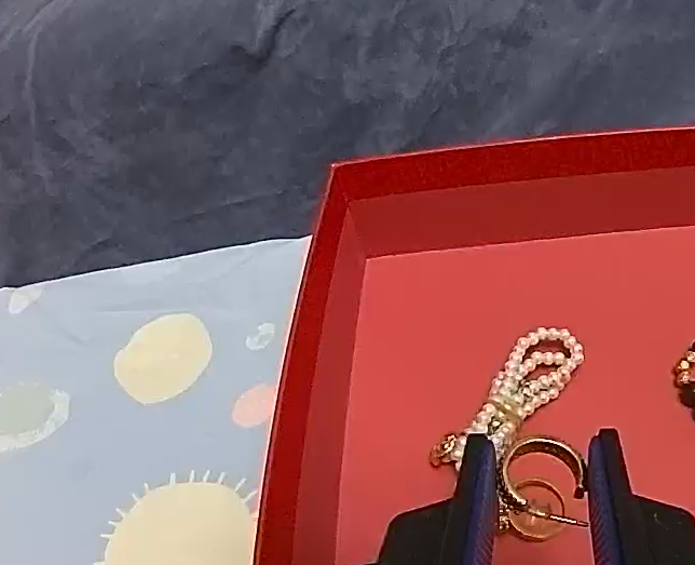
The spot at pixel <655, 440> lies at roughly nineteen centimetres from the camera.
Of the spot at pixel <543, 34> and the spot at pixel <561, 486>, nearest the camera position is the spot at pixel <561, 486>.
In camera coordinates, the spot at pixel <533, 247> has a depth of twenty-six centimetres.
